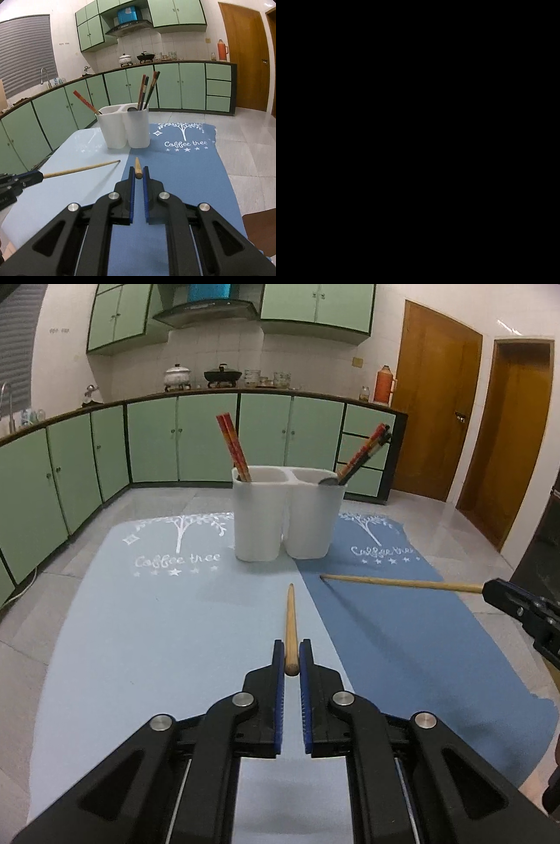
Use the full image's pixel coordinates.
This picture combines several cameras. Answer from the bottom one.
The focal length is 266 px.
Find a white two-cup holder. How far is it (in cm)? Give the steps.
Pixel: (289, 514)
Edges: (232, 510), (336, 521)
Span in pixels = sqrt((336 - 232)**2 + (521 - 510)**2) = 105 px
Actual span ~ 14.3 cm
Distance from the camera = focal length * actual span / span in pixels = 266 * 14.3 / 105 = 36.2 cm
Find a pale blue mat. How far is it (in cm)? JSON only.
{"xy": [153, 630], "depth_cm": 26.2}
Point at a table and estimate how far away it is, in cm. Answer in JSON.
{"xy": [110, 666], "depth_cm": 21.7}
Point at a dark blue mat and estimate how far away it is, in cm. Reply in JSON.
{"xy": [413, 630], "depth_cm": 30.6}
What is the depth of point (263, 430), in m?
1.65
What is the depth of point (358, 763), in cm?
4.7
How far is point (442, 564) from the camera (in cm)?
143.9
